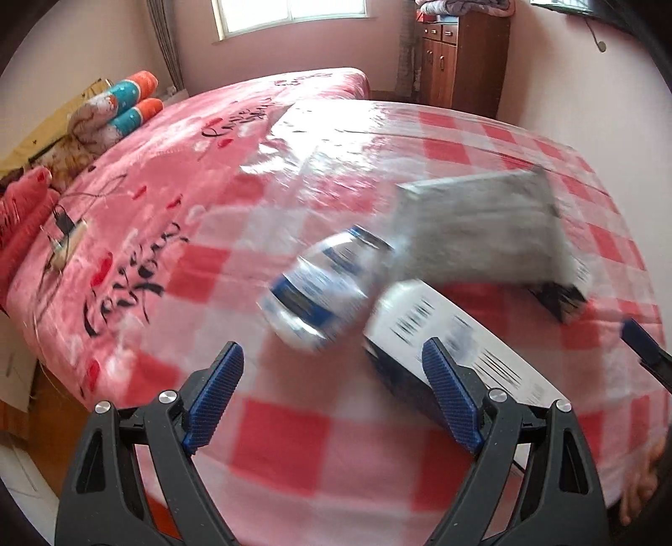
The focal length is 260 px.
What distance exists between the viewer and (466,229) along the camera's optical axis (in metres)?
0.151

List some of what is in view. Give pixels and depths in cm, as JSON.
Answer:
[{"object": "grey packet", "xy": [483, 235], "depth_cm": 14.4}, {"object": "crushed blue-and-white bottle", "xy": [323, 286], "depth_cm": 16.0}, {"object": "checked tablecloth", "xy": [294, 441], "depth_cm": 12.8}]

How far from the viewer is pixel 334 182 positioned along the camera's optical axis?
25.2 centimetres

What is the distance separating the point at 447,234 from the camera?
0.158 metres

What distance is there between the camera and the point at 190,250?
0.218 metres

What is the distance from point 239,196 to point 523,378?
28.8 cm

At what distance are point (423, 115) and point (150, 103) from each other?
6.370 feet

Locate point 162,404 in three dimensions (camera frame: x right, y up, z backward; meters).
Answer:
(-0.054, -0.042, -0.061)

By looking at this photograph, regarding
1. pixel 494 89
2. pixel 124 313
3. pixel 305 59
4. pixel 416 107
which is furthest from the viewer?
pixel 305 59

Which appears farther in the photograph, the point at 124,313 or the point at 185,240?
the point at 185,240

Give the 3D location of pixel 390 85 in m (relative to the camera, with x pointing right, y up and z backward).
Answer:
(0.548, 1.759, -1.895)

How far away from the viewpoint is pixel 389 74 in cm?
180.3

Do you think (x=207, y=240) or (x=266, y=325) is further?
(x=207, y=240)

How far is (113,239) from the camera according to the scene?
0.431 meters

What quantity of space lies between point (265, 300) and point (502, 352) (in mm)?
146

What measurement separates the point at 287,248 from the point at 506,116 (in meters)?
1.526

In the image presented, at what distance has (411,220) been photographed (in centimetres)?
17.8

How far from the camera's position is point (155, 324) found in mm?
177
